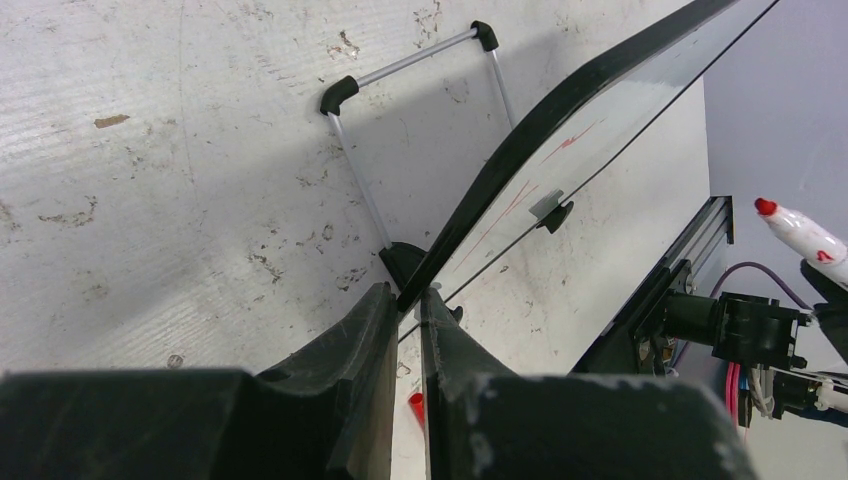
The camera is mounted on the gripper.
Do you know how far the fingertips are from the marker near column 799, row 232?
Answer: 11.2 cm in a straight line.
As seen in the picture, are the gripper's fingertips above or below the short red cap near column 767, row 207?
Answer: The gripper's fingertips appear below the short red cap near column 767, row 207 in the picture.
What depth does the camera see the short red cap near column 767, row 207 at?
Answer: Estimated at 10.9 cm.
